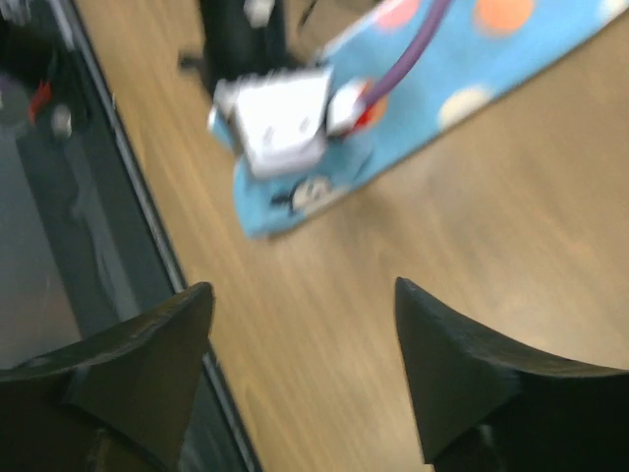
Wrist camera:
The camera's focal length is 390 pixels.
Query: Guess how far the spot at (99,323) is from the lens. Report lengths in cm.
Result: 41.1 centimetres
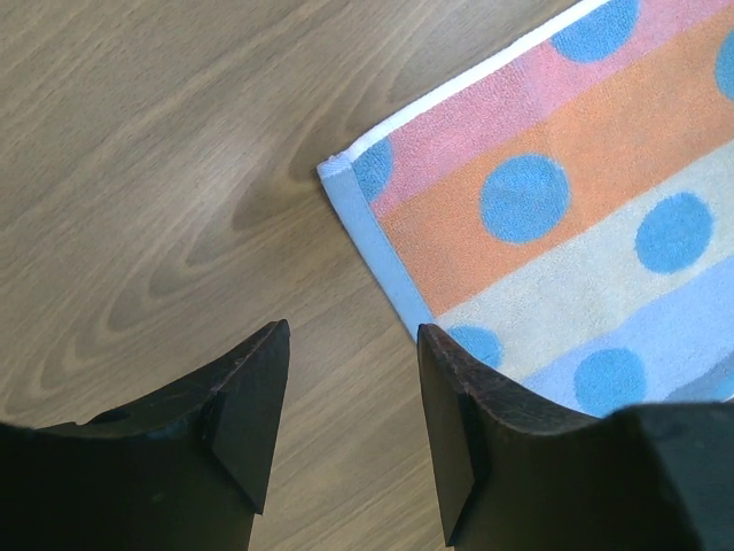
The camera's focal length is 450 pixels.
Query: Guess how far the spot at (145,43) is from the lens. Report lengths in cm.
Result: 18.3 centimetres
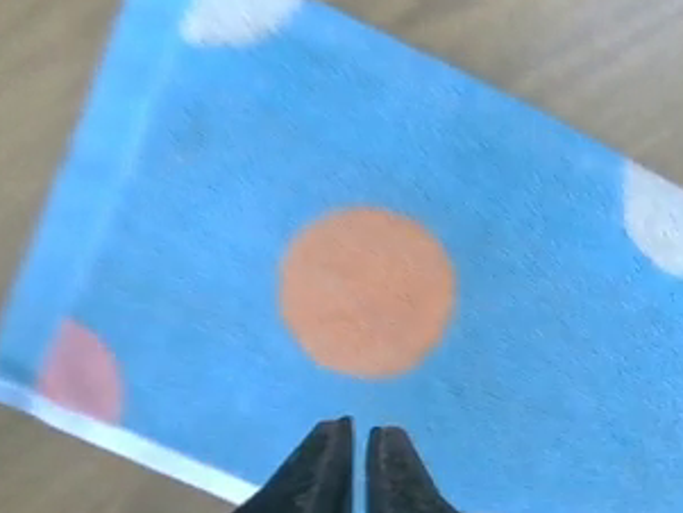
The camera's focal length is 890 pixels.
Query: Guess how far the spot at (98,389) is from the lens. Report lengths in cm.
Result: 23.7 centimetres
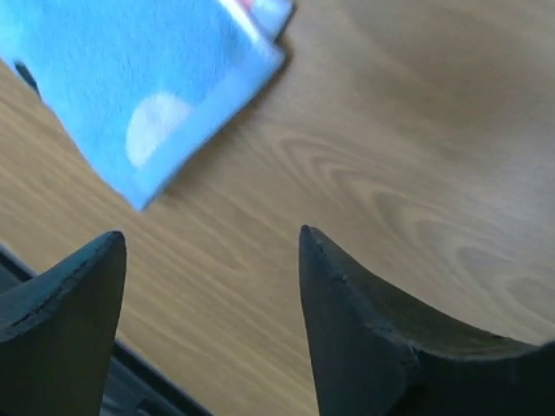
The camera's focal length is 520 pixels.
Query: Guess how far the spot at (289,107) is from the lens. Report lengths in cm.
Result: 22.9 centimetres
